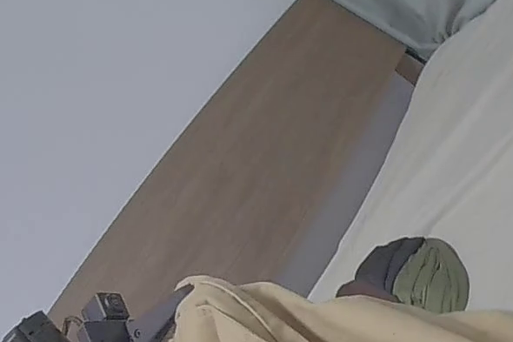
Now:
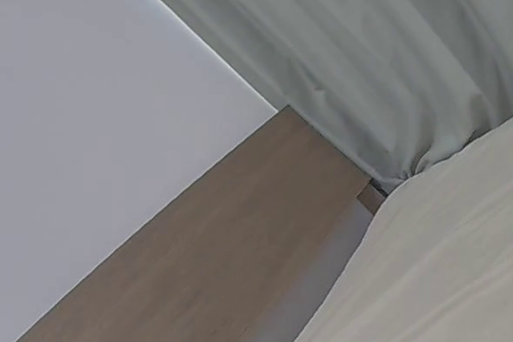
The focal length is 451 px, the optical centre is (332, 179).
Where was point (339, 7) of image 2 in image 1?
out of view
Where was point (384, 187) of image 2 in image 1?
[422, 54]
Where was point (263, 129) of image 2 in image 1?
[287, 15]
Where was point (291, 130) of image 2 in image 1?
[317, 11]
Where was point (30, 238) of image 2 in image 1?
[77, 162]
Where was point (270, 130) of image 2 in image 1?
[295, 14]
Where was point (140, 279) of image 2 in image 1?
[193, 180]
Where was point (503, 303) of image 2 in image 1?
out of view
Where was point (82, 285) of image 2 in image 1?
[137, 196]
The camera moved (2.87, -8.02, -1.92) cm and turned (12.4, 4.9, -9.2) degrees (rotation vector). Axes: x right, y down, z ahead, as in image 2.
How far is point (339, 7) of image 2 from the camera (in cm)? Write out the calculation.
Same point in image 1: out of view, so can't triangulate
Depth by eye ≈ 127.0 cm
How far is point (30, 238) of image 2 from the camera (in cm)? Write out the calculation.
Same point in image 1: (77, 162)
Lens distortion: too large to triangulate
Depth by eye ≈ 101.7 cm
